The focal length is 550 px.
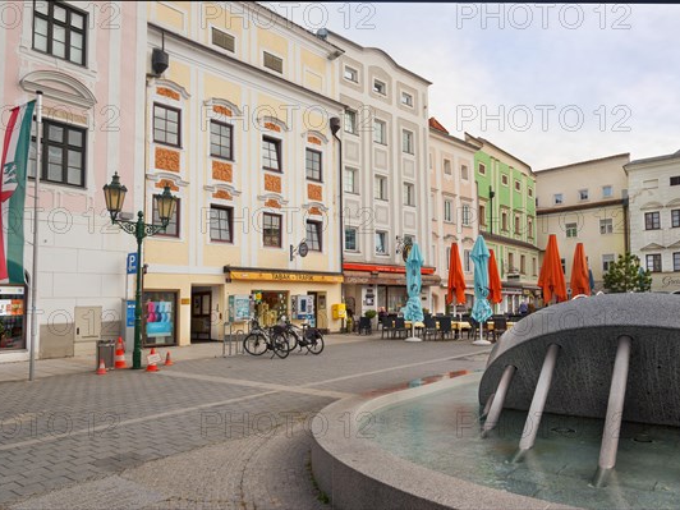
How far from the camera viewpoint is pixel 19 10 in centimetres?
1563

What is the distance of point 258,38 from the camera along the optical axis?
23.9 m

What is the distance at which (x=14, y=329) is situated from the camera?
15037 millimetres

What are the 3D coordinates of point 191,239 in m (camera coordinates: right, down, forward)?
(-5.58, -0.57, 20.41)

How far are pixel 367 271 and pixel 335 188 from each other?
4.59 metres

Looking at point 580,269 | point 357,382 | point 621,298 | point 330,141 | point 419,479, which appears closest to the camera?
point 419,479

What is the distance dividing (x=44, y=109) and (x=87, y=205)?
3025 mm

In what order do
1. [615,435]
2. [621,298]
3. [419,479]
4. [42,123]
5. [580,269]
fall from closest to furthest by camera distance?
[419,479]
[615,435]
[621,298]
[42,123]
[580,269]

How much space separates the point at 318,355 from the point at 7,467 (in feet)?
37.6

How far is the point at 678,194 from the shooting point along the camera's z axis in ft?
157

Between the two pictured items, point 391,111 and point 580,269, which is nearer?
point 580,269

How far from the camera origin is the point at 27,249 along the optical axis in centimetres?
1528

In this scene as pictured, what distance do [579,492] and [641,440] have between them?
68.2 inches

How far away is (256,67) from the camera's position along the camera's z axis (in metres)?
23.4

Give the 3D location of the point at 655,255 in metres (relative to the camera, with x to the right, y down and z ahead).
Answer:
(27.58, 0.00, 48.79)

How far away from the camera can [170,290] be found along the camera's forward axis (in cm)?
1982

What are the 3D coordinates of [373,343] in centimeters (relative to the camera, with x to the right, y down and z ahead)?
(130, 341, 2124)

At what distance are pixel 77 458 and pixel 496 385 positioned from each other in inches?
189

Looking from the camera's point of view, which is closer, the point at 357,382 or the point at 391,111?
the point at 357,382

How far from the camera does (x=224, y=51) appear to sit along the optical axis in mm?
22478

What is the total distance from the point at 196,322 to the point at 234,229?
13.7 feet

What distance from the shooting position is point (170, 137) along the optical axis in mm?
20235

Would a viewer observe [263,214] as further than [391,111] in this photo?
No
